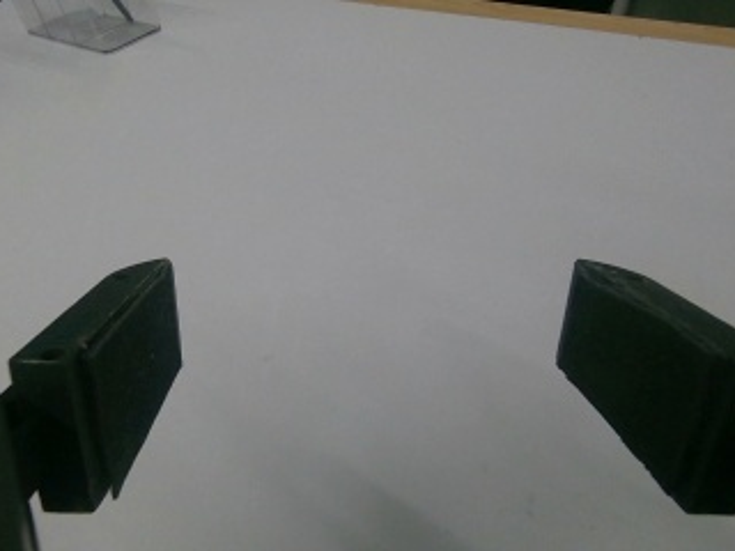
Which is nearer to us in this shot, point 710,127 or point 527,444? point 527,444
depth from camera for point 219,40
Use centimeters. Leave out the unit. 38.6
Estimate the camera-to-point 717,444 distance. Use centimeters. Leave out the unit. 7.3
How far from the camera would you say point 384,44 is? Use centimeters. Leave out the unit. 35.7
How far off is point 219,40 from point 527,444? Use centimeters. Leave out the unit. 37.3
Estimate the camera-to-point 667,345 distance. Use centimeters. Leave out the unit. 7.9
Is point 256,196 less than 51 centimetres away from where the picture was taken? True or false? True.
